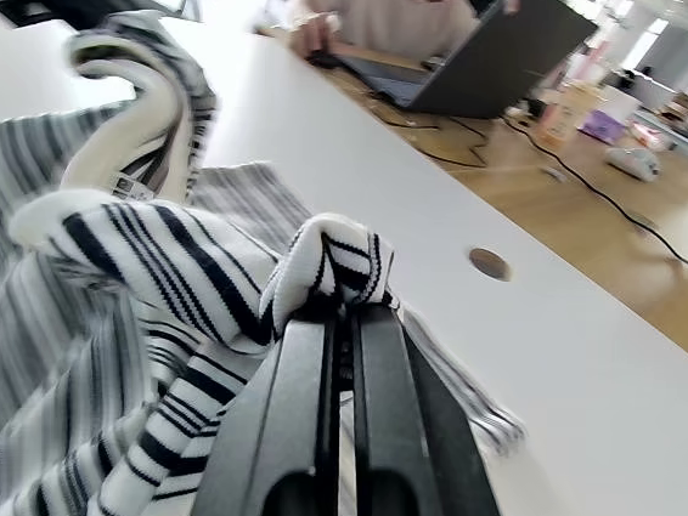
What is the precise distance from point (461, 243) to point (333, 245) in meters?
0.32

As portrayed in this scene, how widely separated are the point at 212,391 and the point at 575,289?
1.267 ft

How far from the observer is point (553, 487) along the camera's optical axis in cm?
19.7

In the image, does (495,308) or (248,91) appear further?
(248,91)

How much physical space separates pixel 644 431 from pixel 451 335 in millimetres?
154

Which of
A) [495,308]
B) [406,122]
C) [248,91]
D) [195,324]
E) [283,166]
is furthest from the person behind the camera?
[406,122]

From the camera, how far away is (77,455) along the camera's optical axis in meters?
0.12

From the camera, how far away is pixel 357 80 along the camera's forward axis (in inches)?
28.49

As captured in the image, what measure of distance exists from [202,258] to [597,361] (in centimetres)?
32.8

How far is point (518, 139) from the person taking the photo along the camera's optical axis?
2.591ft

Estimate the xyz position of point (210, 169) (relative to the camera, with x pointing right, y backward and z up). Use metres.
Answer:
(-0.117, -0.334, 0.077)

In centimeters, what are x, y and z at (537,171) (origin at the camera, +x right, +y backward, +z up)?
(34.4, -66.3, 15.2)

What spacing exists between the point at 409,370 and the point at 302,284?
31 mm

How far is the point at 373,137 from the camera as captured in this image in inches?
20.43

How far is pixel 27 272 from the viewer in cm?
18.4

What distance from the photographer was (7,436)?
132 millimetres

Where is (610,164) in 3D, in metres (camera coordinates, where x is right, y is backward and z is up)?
(0.637, -0.891, 0.222)

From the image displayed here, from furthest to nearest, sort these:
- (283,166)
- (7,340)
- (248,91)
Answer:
(248,91)
(283,166)
(7,340)

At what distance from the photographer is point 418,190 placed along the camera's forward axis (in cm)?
43.9

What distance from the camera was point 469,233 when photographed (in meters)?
0.40

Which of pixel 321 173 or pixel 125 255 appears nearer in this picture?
pixel 125 255

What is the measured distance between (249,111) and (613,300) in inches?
18.16

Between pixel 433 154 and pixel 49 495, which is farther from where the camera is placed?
pixel 433 154
